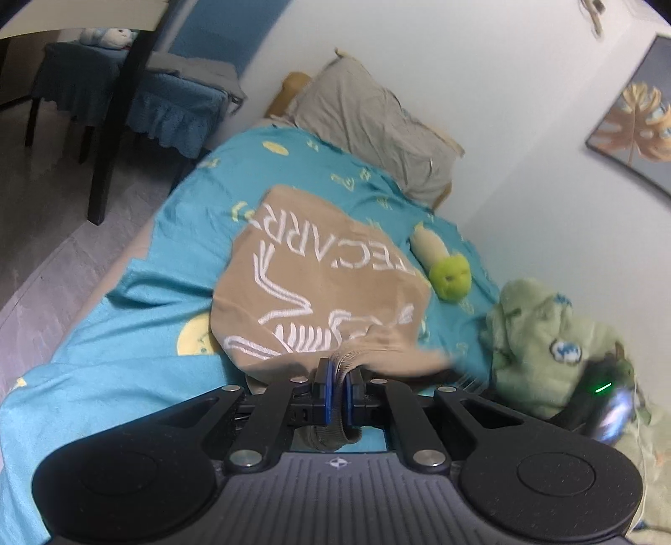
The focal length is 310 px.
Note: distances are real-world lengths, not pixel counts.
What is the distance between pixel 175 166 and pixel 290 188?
0.998 m

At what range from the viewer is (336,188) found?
73.5 centimetres

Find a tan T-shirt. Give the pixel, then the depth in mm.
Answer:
(323, 285), 344 mm

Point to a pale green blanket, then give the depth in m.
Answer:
(550,340), 0.485 m

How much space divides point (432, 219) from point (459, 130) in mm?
495

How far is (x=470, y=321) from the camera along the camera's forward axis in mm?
703

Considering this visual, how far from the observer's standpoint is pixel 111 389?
17.8 centimetres

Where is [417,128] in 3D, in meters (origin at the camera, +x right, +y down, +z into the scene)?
(0.318, -0.658, 1.114)

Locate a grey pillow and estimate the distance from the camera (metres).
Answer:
(378, 126), 1.016 metres

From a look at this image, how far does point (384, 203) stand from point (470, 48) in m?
0.912

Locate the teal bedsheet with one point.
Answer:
(139, 331)

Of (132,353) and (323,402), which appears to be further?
(132,353)

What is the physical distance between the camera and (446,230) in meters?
1.179

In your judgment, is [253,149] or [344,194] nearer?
[253,149]

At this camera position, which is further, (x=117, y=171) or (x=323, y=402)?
(x=117, y=171)

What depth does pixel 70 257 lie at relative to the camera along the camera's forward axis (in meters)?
0.596

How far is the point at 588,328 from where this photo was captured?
0.494 meters

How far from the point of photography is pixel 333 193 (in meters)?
0.701

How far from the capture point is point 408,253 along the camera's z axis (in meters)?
0.742

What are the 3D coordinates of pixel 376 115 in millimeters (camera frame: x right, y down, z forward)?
(137, -642, 1005)

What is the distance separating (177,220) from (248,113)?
3.429ft
